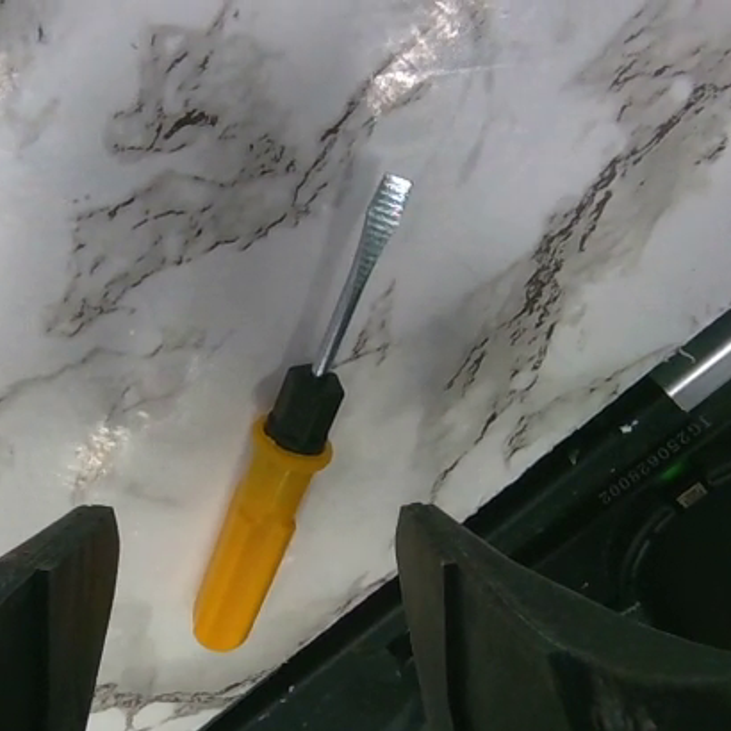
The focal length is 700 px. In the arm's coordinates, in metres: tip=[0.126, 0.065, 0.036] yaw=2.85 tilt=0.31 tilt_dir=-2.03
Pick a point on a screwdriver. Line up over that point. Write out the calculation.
Screwdriver: pixel (291, 435)
Where the gripper would land: (256, 481)
Offset right in the image ≈ 0.008 m
Offset up in the image ≈ 0.014 m
Image right, in the arm's axes = (cos(yaw), sin(yaw)) = (cos(2.85), sin(2.85)) = (-0.958, 0.287)
Image up, in the arm's axes = (-sin(yaw), cos(yaw)) = (-0.287, -0.958)
Move = offset right × image right + offset up × image up = 0.008 × (-0.958, 0.287) + 0.014 × (-0.287, -0.958) = (-0.012, -0.011) m
Target = tip + move = (0.126, 0.065) + (-0.012, -0.011) = (0.114, 0.054) m
Length of the move = √((-0.012)² + (-0.011)²) = 0.016 m
Lined up before moving (within 0.02 m)? 0.016 < 0.02, so yes
